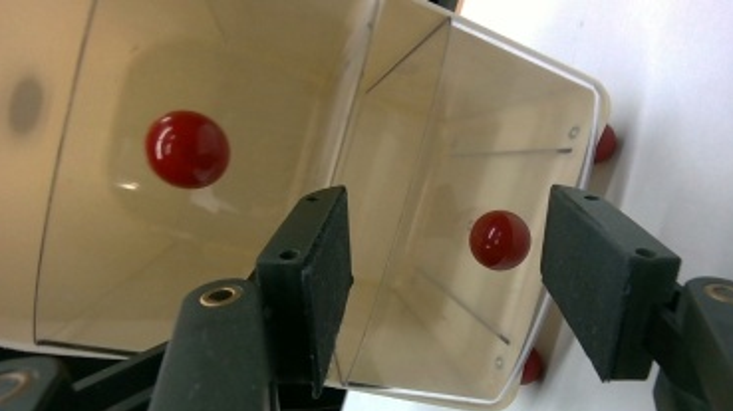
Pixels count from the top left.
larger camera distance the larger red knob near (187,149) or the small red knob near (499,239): The small red knob
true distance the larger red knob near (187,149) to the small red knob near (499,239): 8.0 cm
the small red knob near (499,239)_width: 1.7 cm
